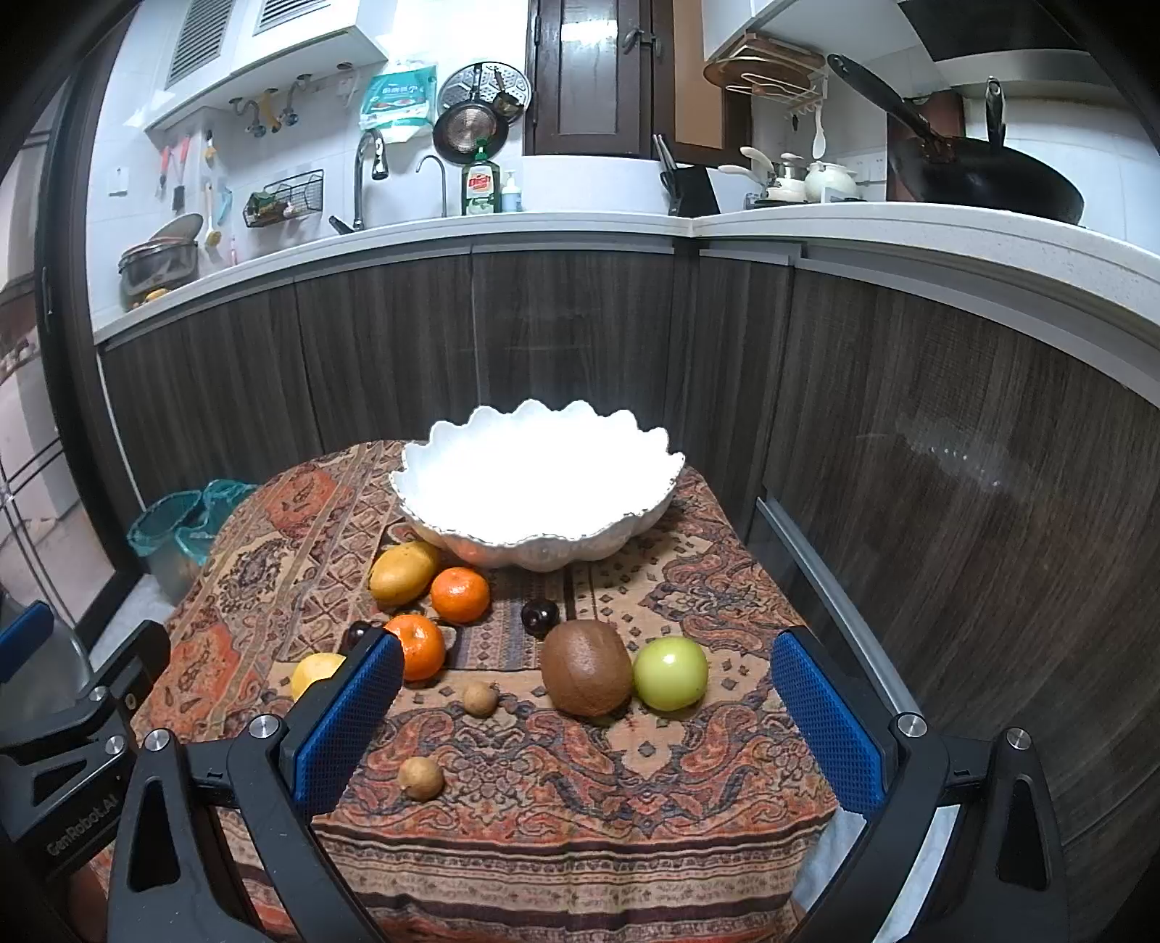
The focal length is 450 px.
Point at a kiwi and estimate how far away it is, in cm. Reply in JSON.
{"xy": [586, 666], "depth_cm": 24.6}
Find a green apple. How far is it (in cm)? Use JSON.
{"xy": [670, 672], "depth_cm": 24.8}
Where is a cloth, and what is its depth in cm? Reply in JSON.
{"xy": [630, 826], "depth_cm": 19.4}
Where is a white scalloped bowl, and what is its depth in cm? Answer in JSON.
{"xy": [537, 489], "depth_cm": 49.1}
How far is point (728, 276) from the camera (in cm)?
64.2
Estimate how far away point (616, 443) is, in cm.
51.4
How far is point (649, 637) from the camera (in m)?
0.318
